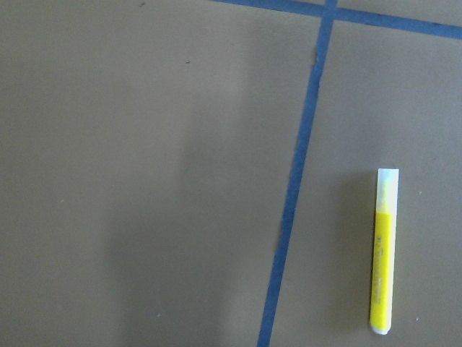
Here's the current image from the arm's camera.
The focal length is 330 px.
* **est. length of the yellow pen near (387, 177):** 13.2 centimeters
